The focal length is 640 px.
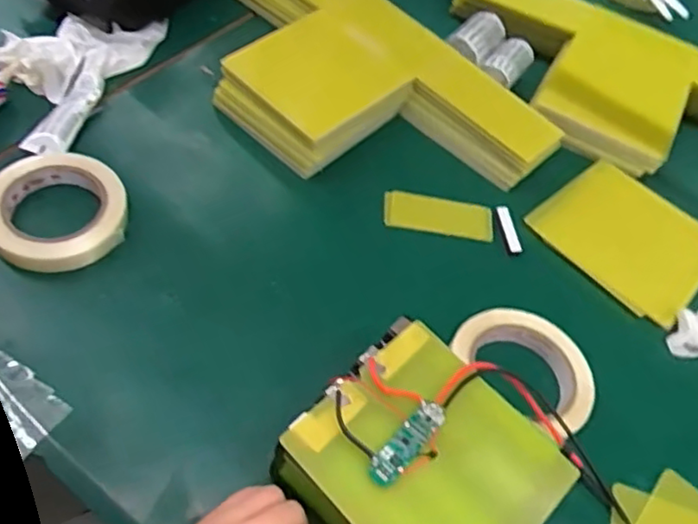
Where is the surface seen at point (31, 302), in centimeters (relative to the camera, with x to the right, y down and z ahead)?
(-24.4, 3.1, 47.7)

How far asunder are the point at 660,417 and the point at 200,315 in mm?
382

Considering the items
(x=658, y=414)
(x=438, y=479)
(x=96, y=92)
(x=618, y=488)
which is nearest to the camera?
(x=438, y=479)

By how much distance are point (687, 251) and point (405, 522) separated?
16.49 inches

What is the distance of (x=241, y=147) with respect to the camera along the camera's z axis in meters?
0.626

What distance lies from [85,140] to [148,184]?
0.233ft

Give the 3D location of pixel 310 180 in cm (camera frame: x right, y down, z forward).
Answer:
(-3.7, -7.9, 61.8)

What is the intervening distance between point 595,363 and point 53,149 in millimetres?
505

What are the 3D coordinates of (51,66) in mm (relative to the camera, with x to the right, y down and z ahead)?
(-281, -185, 588)

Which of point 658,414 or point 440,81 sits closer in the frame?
point 658,414

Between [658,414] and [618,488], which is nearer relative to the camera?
[618,488]

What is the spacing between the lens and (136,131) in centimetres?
59.7

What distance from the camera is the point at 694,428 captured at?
535 millimetres

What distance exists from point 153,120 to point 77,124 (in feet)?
0.233

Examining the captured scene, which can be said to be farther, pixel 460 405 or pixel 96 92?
pixel 96 92

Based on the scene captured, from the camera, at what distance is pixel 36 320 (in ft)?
1.538

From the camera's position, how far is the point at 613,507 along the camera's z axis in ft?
1.570

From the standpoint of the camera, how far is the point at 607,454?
500 mm

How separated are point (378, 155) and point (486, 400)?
0.302 m

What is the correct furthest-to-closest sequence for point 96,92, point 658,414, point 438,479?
point 96,92 → point 658,414 → point 438,479

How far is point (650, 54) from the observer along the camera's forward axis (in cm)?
75.5

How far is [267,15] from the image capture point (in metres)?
0.727

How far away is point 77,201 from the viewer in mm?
540
